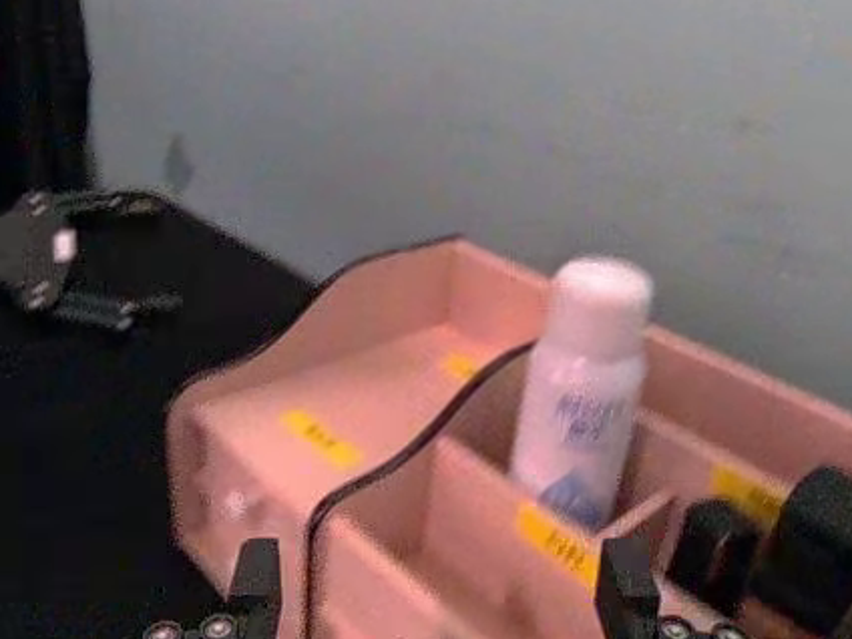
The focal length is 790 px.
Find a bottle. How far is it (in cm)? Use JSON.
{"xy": [583, 378], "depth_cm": 28.6}
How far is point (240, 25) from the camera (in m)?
0.726
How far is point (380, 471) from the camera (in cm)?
32.6
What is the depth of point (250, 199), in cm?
79.4
